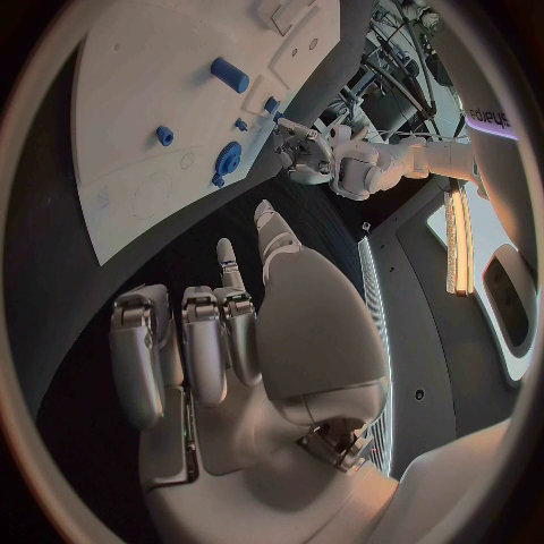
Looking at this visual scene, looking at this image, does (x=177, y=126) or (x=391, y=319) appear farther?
(x=391, y=319)

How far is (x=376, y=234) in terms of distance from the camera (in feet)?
8.031

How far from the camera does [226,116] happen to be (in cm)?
17.1

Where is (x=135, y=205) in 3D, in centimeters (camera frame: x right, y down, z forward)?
(-16.3, -6.5, 13.9)

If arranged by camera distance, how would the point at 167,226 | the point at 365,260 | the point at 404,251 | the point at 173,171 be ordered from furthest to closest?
the point at 365,260
the point at 404,251
the point at 167,226
the point at 173,171

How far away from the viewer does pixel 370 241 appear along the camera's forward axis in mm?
2491

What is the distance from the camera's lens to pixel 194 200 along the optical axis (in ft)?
0.870

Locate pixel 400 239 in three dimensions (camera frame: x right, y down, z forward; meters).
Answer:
(2.061, -0.396, 1.822)

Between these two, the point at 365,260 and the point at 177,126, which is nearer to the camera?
the point at 177,126

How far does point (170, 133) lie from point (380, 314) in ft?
6.604

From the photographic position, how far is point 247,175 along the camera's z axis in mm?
439

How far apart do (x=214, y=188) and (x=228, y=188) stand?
0.094 m

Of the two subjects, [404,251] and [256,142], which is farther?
[404,251]

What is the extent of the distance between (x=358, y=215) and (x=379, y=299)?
4.928 ft

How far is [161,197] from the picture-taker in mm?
178

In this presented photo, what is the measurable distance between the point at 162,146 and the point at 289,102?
299 mm

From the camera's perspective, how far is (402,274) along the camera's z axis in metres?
1.472

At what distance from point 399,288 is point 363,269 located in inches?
34.11

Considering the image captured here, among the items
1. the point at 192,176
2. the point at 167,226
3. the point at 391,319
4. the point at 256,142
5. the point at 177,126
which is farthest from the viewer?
the point at 391,319

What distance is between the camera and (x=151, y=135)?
0.299ft

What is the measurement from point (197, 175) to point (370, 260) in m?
2.709

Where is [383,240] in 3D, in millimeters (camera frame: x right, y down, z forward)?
(1987, -423, 2162)

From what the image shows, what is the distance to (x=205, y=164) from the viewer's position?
220 millimetres
